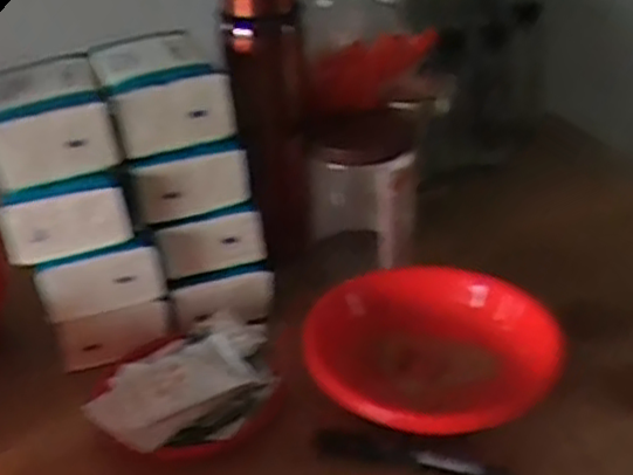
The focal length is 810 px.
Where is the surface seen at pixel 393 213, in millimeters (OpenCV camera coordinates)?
(70, -22, 743)

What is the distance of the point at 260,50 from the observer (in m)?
0.723

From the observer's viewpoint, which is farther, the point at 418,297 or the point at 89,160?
the point at 418,297

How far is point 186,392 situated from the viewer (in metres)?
0.592

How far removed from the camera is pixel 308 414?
0.601 metres

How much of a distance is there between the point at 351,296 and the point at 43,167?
0.860ft

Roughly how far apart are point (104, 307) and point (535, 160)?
49.5 centimetres

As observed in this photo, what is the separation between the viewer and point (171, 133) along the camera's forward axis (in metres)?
0.632

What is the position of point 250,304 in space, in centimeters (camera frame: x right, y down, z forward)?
(-5.8, 6.0, 71.6)

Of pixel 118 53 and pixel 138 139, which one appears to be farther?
pixel 118 53

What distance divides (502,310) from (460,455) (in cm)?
14.9

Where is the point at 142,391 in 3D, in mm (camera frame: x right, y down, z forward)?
(-130, 115, 600)

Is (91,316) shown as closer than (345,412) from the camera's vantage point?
No

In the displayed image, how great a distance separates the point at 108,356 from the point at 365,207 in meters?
0.260

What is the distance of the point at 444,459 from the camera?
0.559m

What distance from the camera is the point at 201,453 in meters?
0.572

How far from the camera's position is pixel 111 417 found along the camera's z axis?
1.938ft

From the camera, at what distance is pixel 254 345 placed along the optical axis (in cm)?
64.9

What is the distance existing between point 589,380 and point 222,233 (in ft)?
1.020

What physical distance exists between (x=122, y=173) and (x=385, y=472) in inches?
11.89

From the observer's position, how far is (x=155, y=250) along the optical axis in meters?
0.646
